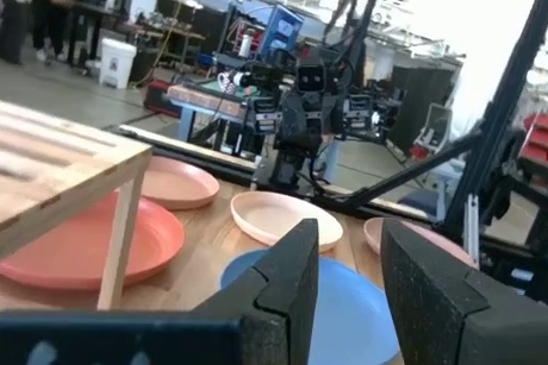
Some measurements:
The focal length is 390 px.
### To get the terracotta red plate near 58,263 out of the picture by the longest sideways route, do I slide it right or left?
right

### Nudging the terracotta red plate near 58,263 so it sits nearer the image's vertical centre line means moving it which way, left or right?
right

